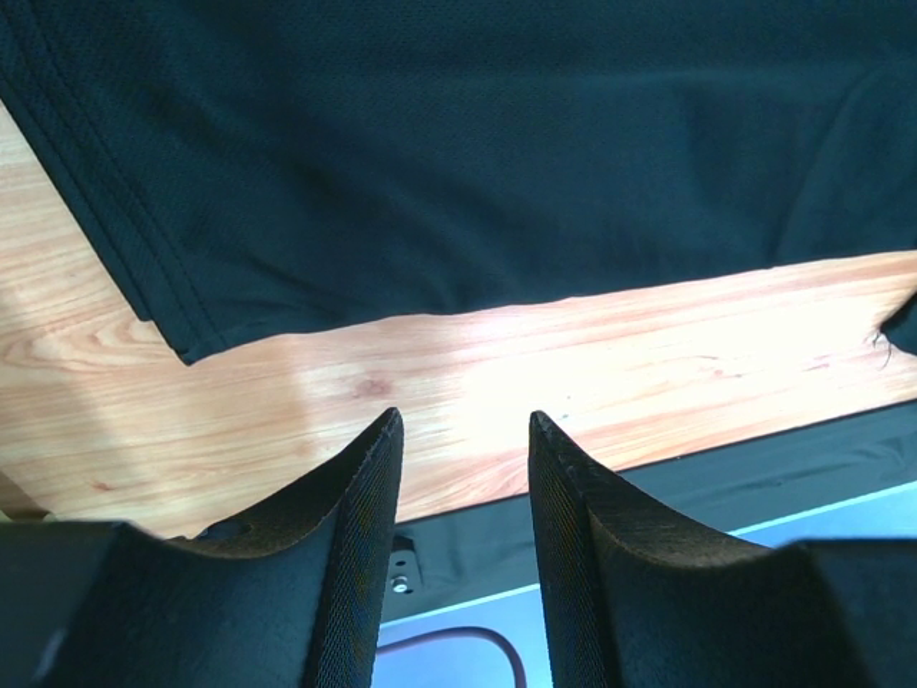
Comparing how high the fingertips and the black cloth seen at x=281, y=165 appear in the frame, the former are lower.
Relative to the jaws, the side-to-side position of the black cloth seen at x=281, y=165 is 0.057m to the left.
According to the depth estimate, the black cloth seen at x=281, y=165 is 0.173m from the camera.
